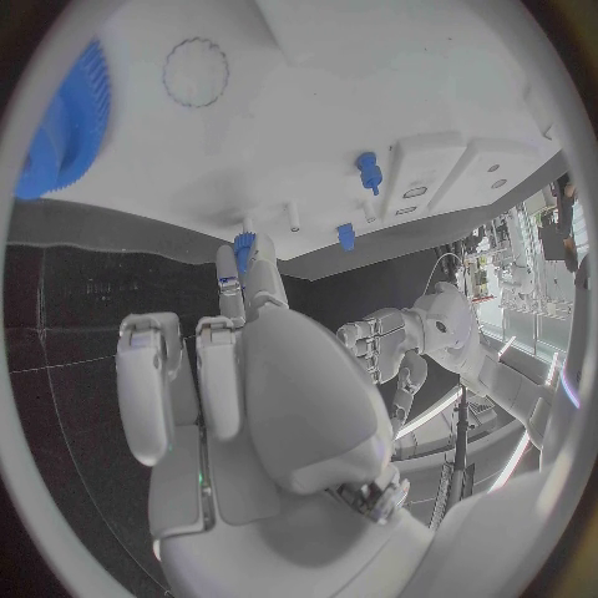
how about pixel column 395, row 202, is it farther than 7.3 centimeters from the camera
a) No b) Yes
b)
